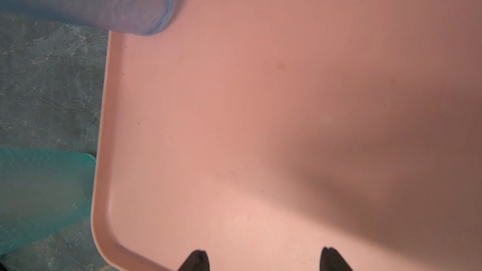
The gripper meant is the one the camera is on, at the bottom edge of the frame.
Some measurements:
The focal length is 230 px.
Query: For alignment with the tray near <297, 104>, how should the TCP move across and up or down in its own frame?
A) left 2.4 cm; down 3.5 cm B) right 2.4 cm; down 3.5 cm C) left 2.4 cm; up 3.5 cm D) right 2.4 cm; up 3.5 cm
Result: D)
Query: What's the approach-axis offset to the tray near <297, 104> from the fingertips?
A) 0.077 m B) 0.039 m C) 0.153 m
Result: A)
